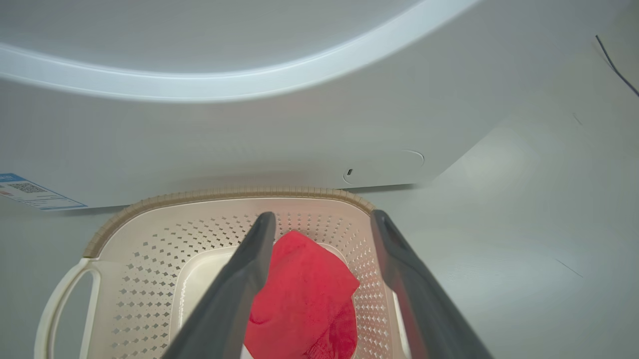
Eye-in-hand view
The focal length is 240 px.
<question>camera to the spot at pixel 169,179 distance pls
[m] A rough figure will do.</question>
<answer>about 0.23 metres</answer>
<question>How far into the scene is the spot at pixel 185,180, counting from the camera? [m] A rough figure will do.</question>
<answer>about 0.24 metres</answer>
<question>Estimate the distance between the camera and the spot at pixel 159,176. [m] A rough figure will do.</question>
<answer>about 0.23 metres</answer>
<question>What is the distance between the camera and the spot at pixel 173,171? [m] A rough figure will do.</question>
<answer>about 0.22 metres</answer>
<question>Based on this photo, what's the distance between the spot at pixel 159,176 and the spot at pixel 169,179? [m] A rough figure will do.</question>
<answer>about 0.01 metres</answer>
